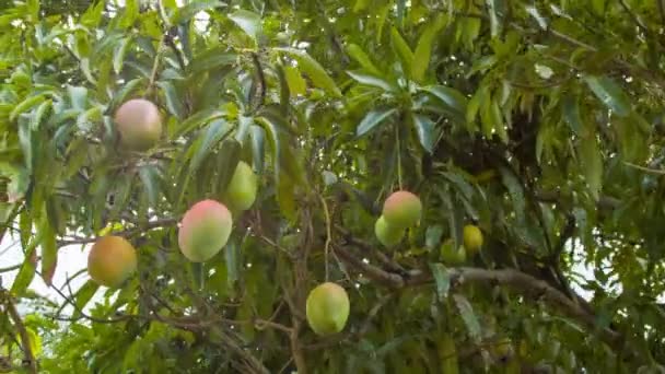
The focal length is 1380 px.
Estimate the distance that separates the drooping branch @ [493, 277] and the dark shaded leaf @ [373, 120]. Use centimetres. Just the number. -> 81.9
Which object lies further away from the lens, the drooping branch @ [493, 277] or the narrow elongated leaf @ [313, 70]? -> drooping branch
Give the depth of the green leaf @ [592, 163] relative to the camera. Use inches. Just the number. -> 108.4
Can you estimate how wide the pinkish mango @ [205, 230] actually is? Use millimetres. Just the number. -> 85
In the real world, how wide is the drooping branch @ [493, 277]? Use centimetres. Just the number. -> 3.4
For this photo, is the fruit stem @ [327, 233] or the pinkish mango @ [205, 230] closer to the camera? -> pinkish mango
